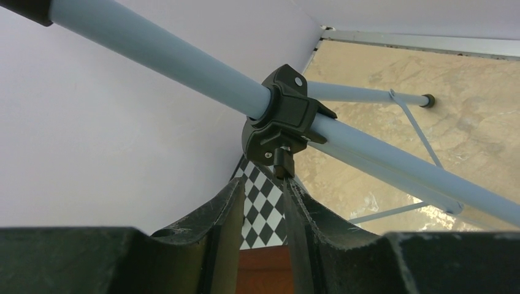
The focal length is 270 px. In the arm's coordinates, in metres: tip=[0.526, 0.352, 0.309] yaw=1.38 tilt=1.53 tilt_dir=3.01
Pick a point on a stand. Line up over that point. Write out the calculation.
Stand: at (100, 19)
Where the gripper would land: (462, 279)
Gap right in the picture: about 0.020 m, after correcting for the viewing angle (in raw pixels, the point is left of the landing spot)
Gap up in the picture: about 0.037 m
Picture right, in the arm's axes = (cos(yaw), sin(yaw)) = (cos(1.38), sin(1.38)) = (0.190, 0.982)
Picture up, in the arm's axes = (-sin(yaw), cos(yaw)) = (-0.982, 0.190)
Move = gap right * picture right + gap up * picture up = 0.020 * (0.190, 0.982) + 0.037 * (-0.982, 0.190) = (-0.033, 0.027) m
New position = tip + move = (0.526, 0.352) + (-0.033, 0.027) = (0.493, 0.379) m
Length of the move = sqrt((-0.033)^2 + 0.027^2) = 0.043 m
Lined up before moving (within 0.02 m)? 0.043 >= 0.02, so no
